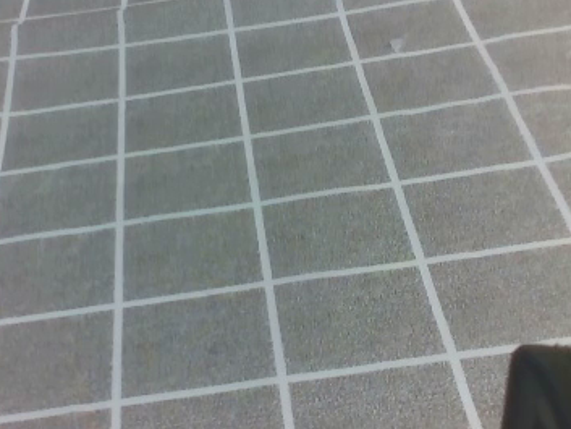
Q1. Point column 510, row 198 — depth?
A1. Approx. 13.2 inches.

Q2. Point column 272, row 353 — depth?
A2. Approx. 11.4 inches.

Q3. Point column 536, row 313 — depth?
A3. Approx. 11.6 inches.

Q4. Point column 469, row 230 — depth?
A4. Approx. 12.7 inches.

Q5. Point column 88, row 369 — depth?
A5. Approx. 11.4 inches.

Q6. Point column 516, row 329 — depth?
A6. Approx. 11.5 inches.

